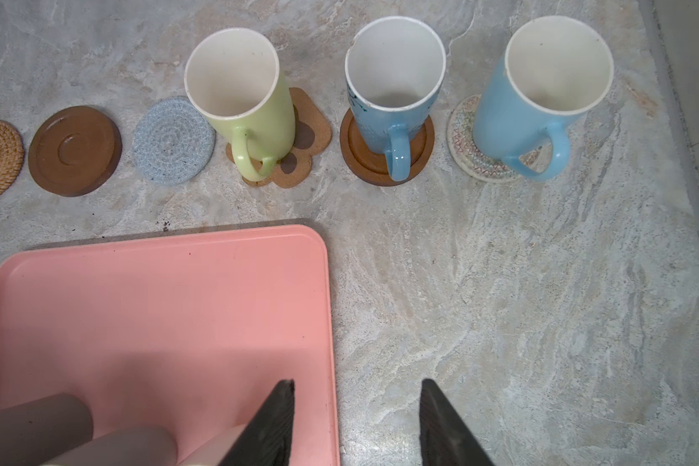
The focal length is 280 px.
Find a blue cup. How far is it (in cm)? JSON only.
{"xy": [552, 78], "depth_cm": 26.9}
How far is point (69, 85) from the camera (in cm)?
38.1
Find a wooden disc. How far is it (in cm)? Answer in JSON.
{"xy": [75, 148], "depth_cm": 35.4}
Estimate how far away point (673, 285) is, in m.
0.294
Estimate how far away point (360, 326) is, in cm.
30.3
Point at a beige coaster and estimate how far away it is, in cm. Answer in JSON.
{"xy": [312, 139], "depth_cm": 33.9}
